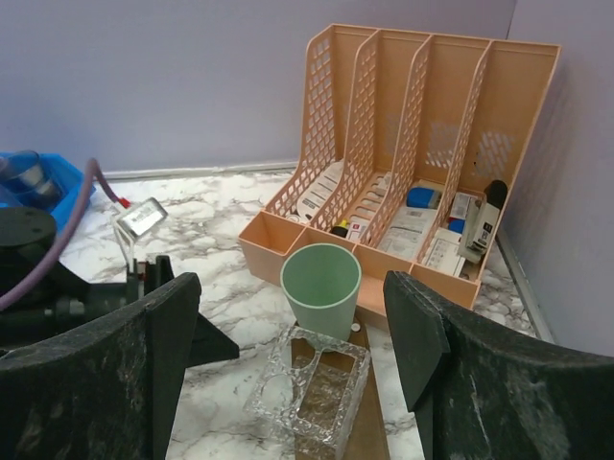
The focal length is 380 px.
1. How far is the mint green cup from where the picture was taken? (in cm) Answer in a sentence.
That's 46.4 centimetres.
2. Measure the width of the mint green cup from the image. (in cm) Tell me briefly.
8.4 centimetres or so.
